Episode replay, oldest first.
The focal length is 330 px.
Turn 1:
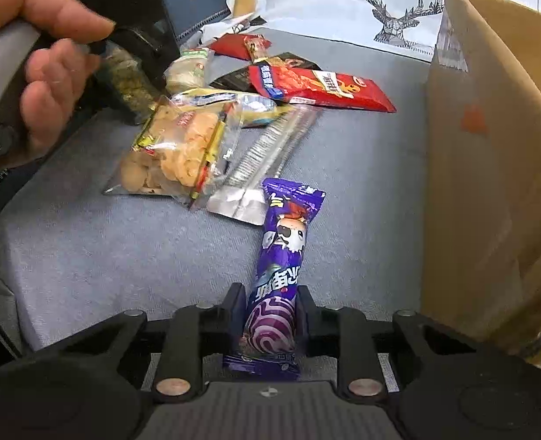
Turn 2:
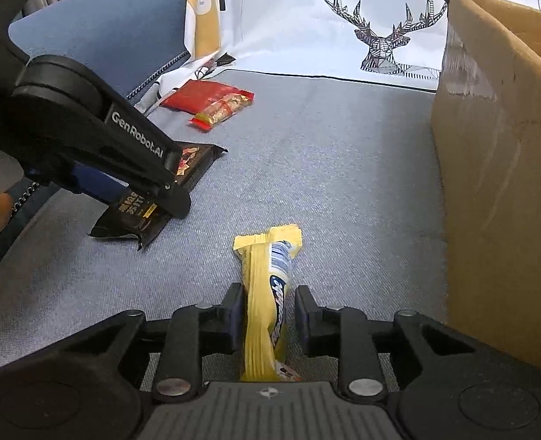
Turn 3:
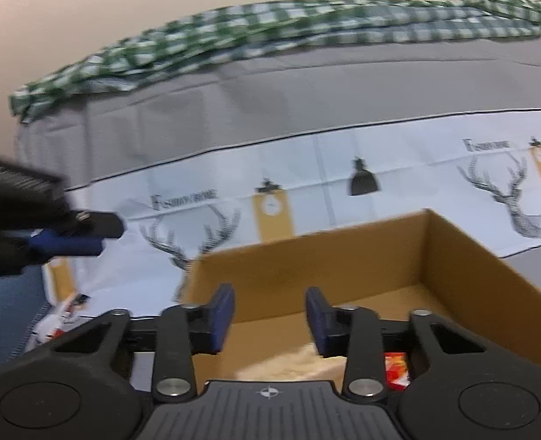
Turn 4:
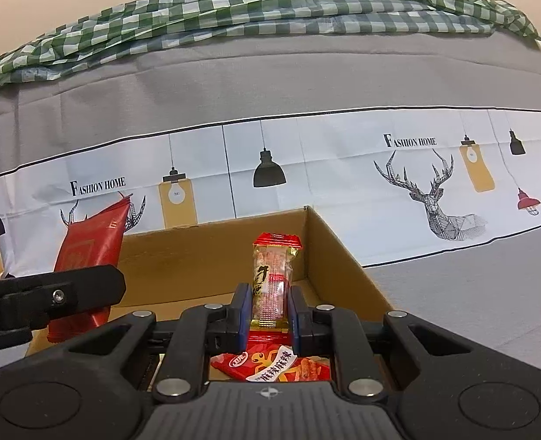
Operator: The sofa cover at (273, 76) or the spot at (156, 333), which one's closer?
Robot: The nearer one is the spot at (156, 333).
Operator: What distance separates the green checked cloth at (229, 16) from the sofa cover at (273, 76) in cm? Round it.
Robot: Approximately 15 centimeters.
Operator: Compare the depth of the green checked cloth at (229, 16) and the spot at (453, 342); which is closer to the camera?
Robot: The spot at (453, 342) is the nearer one.
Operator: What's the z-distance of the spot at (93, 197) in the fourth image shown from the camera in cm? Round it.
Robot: Approximately 56 centimeters.
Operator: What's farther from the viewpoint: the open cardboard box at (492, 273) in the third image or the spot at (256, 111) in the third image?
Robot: The spot at (256, 111) in the third image sits farther back.
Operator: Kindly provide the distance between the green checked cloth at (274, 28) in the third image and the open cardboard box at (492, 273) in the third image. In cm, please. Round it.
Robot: That's roughly 55 centimeters.
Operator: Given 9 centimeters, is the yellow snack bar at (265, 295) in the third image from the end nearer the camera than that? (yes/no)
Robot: no
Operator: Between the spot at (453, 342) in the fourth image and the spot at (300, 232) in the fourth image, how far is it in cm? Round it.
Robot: roughly 32 centimeters
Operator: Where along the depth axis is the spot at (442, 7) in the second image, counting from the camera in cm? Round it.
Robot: 34 centimeters, roughly.
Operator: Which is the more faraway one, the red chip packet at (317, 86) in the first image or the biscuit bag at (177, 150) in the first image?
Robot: I think the red chip packet.
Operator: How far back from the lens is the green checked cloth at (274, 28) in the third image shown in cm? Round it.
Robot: 55 centimeters, roughly.
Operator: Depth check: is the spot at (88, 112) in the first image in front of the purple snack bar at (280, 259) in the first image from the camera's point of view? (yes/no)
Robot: no
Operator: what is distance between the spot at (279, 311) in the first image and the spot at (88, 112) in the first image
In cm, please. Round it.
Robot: ~30 centimeters
